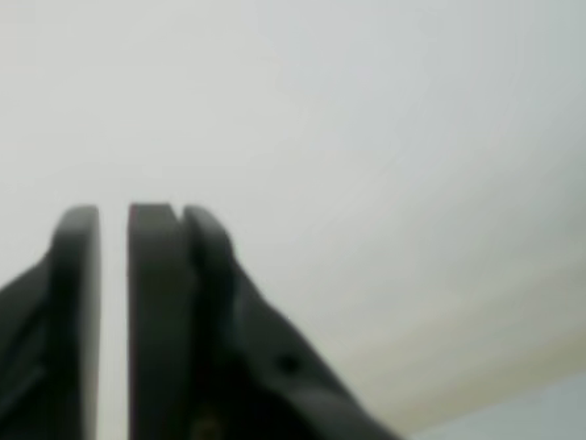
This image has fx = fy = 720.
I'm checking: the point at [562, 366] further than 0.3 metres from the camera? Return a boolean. True
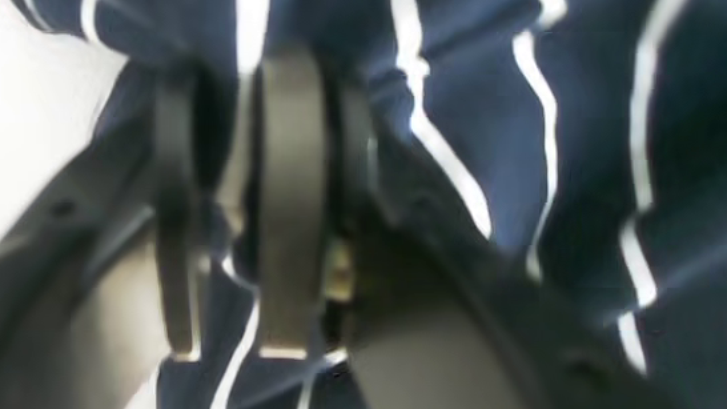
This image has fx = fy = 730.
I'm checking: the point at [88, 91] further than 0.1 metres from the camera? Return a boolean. True
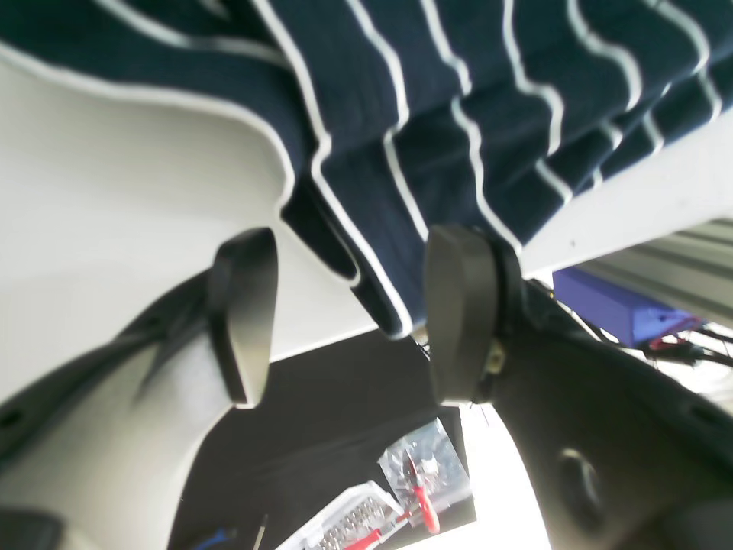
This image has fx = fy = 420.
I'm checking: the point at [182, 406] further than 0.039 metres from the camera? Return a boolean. True
